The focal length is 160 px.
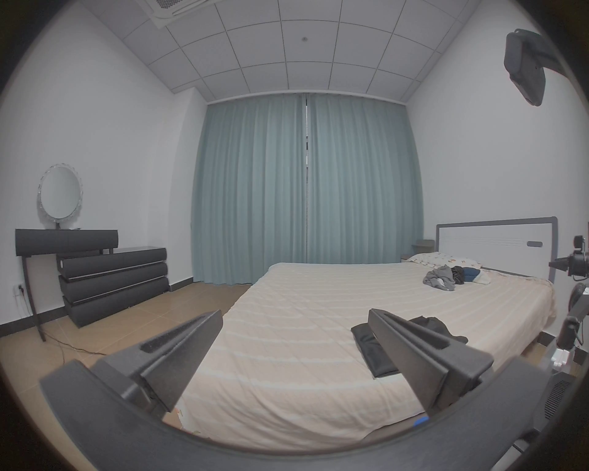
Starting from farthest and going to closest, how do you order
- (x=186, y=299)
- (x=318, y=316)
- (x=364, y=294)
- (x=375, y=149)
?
(x=375, y=149) > (x=186, y=299) > (x=364, y=294) > (x=318, y=316)

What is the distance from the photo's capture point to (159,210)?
1614 mm

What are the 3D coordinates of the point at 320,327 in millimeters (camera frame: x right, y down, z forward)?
(89, 305, 485)

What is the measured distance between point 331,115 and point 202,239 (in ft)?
8.33

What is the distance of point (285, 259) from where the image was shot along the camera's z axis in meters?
1.94

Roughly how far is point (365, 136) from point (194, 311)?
2.89m

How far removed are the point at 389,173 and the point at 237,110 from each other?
2.45 metres

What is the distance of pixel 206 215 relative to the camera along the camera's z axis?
2034mm

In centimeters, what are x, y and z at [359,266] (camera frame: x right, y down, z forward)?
(66.1, 30.4, 151.2)

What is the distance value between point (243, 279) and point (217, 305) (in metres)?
0.62

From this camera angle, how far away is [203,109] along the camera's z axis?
6.448ft

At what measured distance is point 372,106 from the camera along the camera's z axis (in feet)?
6.17

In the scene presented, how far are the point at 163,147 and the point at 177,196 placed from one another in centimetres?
72.5

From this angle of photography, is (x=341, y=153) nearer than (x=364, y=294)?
No

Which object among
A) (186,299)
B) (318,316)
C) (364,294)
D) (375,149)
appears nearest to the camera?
(318,316)

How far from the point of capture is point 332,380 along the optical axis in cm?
26.4

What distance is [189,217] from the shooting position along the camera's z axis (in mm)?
2019

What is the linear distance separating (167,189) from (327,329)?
222.8 centimetres

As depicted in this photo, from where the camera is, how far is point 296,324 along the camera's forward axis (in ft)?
1.65

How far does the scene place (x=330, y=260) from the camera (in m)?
1.91

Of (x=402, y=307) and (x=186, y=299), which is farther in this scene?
(x=186, y=299)

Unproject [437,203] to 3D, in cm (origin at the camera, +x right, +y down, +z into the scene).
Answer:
(182.1, -41.0, 157.2)
